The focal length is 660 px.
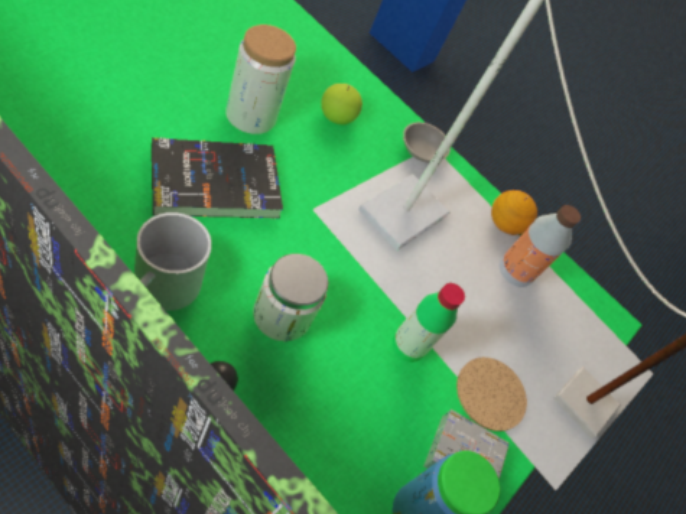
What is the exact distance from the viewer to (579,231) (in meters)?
2.047

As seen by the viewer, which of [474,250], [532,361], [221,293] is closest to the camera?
[221,293]

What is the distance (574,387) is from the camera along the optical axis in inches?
36.11

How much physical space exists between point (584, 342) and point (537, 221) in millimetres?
203

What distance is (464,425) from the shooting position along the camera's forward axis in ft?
2.698

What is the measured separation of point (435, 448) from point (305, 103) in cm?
58.3

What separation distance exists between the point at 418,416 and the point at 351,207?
0.324 metres

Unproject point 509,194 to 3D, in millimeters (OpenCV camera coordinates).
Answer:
(259, -98, 1023)

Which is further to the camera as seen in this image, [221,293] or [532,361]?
[532,361]

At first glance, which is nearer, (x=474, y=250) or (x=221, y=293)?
(x=221, y=293)

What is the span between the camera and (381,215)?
981 mm

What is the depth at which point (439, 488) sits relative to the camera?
661mm

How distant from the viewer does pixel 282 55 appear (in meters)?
0.899

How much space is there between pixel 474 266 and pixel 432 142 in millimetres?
240

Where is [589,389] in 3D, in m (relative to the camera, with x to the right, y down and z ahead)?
(0.345, 0.184, 0.924)

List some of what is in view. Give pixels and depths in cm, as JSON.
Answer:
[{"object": "mug", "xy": [174, 253], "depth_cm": 85.7}, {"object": "jar", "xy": [260, 78], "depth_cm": 91.3}, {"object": "bottle", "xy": [539, 247], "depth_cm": 92.8}]

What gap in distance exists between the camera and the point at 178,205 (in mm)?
878

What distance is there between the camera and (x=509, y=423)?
870 millimetres
